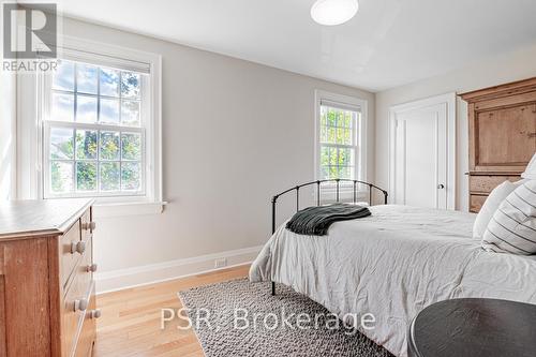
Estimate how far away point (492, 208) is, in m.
1.432
